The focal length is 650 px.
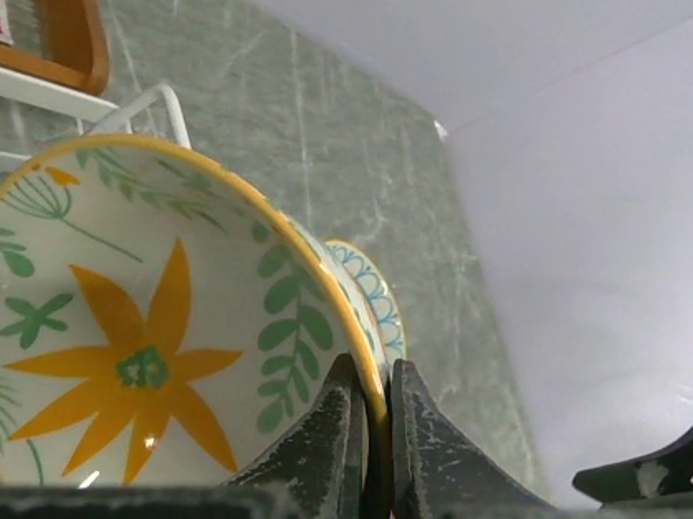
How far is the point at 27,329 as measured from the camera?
0.174m

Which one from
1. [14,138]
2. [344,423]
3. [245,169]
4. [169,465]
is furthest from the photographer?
[245,169]

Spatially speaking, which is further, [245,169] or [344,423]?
[245,169]

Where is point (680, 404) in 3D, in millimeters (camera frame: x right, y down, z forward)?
(414, 179, 766)

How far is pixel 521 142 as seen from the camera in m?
0.918

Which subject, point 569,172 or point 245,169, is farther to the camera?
point 569,172

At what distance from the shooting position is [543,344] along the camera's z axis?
2.859ft

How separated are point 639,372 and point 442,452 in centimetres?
80.3

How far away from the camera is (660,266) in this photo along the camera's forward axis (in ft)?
2.610

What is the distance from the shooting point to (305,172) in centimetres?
58.8

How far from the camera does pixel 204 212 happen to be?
16.4 centimetres

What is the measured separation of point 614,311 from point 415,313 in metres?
0.315

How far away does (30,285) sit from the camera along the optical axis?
17.3 cm

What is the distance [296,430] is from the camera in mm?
99

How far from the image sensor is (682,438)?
49.5cm

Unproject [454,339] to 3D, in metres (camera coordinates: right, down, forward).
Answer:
(0.123, 0.091, 0.728)

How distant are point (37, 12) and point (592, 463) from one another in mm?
778

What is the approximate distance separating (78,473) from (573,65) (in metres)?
0.847

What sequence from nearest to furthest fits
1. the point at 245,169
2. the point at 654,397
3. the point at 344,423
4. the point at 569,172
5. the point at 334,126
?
the point at 344,423
the point at 245,169
the point at 334,126
the point at 654,397
the point at 569,172

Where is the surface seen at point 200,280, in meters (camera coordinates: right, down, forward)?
(-0.039, 0.006, 0.177)

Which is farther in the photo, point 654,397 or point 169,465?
point 654,397

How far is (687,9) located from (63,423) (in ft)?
2.831

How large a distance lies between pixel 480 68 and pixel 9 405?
0.766m
